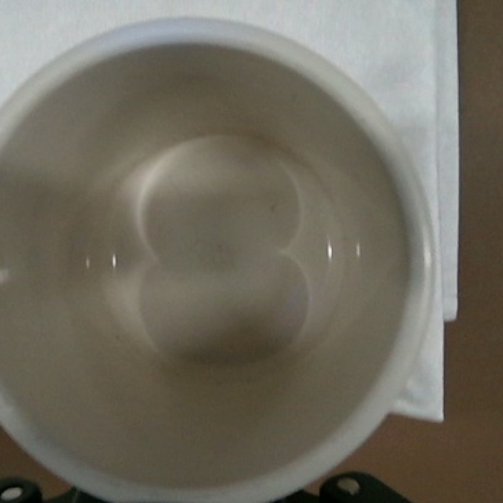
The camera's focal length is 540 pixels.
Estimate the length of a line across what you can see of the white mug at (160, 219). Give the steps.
Physical span ≈ 10.2 cm
Edges: (62, 56), (316, 477)
Span in pixels = √((316 - 62)² + (477 - 56)²) = 492 px
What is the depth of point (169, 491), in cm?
10.7
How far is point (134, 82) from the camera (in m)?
0.130
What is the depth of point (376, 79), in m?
0.224
